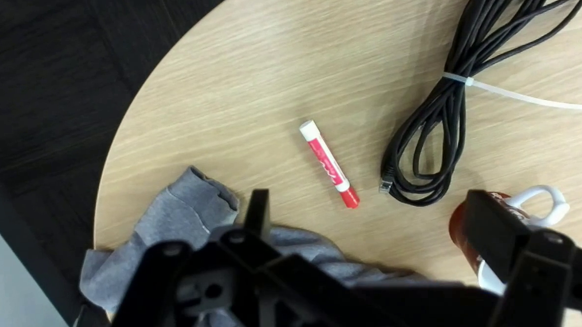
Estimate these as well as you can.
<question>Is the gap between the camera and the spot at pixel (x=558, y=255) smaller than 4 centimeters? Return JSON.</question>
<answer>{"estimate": false}</answer>
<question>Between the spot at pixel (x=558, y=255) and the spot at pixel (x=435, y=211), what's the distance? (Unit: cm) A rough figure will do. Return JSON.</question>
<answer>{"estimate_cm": 36}</answer>
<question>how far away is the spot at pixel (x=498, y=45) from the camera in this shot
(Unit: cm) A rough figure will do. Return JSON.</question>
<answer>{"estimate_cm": 35}</answer>
